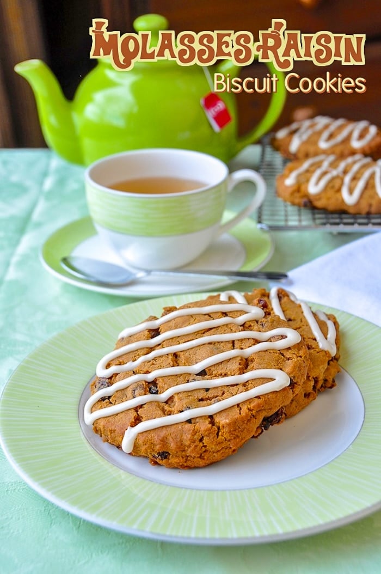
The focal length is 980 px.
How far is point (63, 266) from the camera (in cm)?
65.8
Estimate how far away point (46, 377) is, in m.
0.529
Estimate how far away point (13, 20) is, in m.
1.026
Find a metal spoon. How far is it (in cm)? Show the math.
Position in the image: (129, 276)
Edges: (62, 266), (286, 276)
Size in the image = sqrt((286 - 62)^2 + (276 - 266)^2) = 224 px
Physical size ≈ 14.8 cm
Depth = focal length * physical size / size in the image = 980 * 14.8 / 224 = 64.8 cm
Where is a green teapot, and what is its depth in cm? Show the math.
Position in the image: (139, 108)
Edges: (38, 106), (281, 108)
Size in the image = sqrt((281 - 38)^2 + (108 - 106)^2) = 243 px
Physical size ≈ 19.2 cm
Depth = focal length * physical size / size in the image = 980 * 19.2 / 243 = 77.4 cm
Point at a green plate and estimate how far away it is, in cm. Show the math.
Position in the image: (216, 256)
Edges: (42, 259), (271, 256)
Size in the image = sqrt((271 - 42)^2 + (259 - 256)^2) = 229 px
Physical size ≈ 16.0 cm
Depth = focal length * physical size / size in the image = 980 * 16.0 / 229 = 68.5 cm
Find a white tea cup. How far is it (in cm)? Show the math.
Position in the image: (164, 203)
Edges: (90, 208), (264, 196)
Size in the image = sqrt((264 - 90)^2 + (208 - 196)^2) = 174 px
Physical size ≈ 11.7 cm
Depth = focal length * physical size / size in the image = 980 * 11.7 / 174 = 65.9 cm
